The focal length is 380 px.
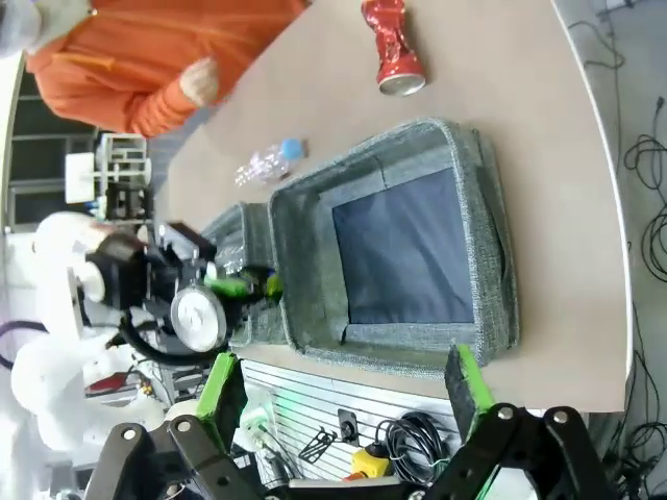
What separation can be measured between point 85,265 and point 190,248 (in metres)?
0.119

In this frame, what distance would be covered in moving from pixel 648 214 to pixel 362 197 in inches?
33.57

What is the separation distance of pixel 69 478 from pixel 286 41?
541.0 centimetres

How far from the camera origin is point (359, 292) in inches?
19.27

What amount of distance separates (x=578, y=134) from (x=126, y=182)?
524.1 centimetres

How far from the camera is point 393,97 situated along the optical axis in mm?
421

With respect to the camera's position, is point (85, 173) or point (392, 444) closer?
point (392, 444)

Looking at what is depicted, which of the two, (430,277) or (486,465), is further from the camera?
(430,277)

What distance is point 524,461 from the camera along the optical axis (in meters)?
0.086

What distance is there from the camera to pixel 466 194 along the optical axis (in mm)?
275

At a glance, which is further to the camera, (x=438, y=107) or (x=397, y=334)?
(x=397, y=334)

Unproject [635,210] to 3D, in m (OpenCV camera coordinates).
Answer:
(0.810, -0.125, 0.782)

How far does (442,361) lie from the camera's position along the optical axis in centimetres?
34.1

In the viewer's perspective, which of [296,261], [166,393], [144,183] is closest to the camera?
[296,261]

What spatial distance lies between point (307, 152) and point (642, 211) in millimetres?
888

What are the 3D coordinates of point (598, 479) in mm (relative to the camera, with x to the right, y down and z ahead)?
(64, 53, 63)

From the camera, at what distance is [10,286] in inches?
153.38

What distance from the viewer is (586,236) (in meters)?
0.270

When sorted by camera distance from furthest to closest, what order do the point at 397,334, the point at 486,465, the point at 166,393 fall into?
1. the point at 166,393
2. the point at 397,334
3. the point at 486,465

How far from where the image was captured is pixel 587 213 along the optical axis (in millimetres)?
267

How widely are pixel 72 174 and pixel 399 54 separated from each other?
16.567 ft

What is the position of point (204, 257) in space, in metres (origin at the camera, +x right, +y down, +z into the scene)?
(-0.118, 0.000, 0.331)

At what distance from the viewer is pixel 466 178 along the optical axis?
0.915 feet
